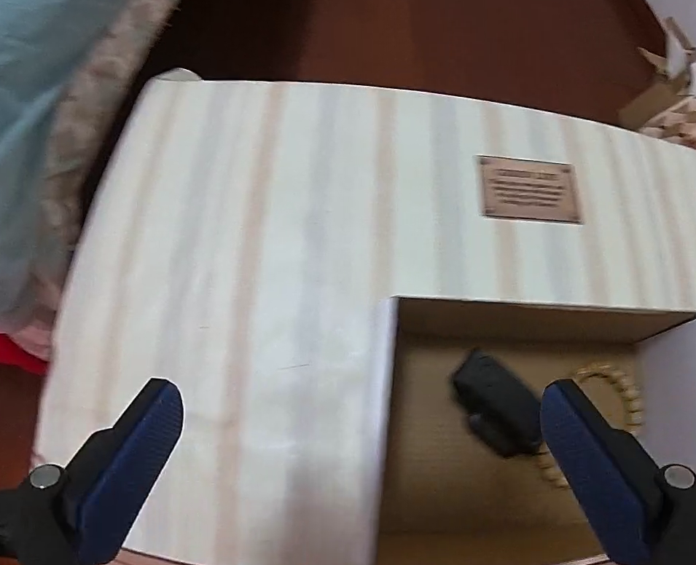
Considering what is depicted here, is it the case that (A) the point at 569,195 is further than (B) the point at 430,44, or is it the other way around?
(B) the point at 430,44

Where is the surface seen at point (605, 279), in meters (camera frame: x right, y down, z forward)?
(0.173, 0.000, 0.267)

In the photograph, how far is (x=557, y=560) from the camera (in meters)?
0.156

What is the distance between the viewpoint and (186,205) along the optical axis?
0.287m

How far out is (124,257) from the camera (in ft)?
0.905

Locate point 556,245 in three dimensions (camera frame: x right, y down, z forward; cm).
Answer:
(13.9, -2.4, 27.5)

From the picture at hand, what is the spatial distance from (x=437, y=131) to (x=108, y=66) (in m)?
0.329

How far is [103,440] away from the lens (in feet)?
0.261

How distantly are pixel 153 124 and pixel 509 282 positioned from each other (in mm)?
286

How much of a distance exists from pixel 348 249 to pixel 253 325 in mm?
75

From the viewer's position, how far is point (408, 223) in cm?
28.1

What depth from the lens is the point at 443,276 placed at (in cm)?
27.0

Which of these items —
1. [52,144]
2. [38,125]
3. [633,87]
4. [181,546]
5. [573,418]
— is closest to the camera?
[573,418]

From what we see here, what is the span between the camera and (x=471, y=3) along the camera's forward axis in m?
0.986

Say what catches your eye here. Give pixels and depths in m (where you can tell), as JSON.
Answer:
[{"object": "striped cream box", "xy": [283, 226], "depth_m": 0.282}, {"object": "gold bead bracelet", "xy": [622, 393]}, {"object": "black watch", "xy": [491, 404], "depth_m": 0.194}]

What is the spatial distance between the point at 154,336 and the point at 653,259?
0.346 meters

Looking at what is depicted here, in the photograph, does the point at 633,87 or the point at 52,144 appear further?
the point at 633,87

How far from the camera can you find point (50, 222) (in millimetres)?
314
